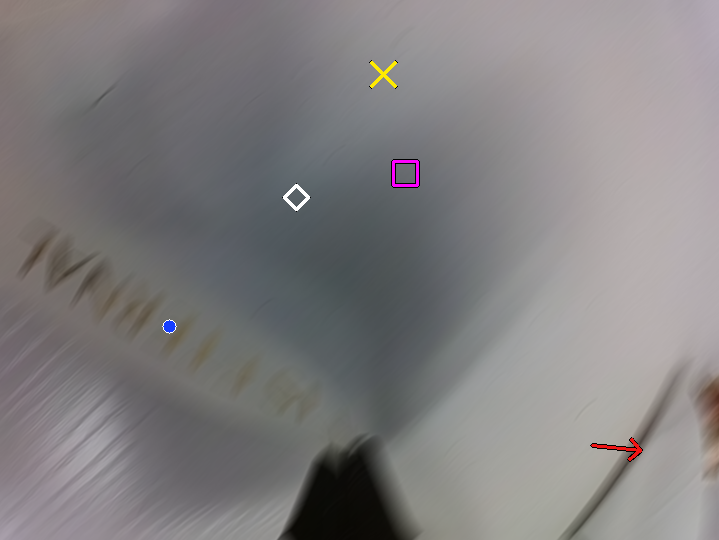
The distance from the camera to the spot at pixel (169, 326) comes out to 4 inches.
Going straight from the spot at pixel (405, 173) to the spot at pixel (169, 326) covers 3 inches.
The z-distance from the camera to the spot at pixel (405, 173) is 4 inches.
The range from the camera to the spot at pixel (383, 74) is 4 inches.
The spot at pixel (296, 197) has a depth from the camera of 4 inches.
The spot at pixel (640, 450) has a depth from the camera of 9 inches.
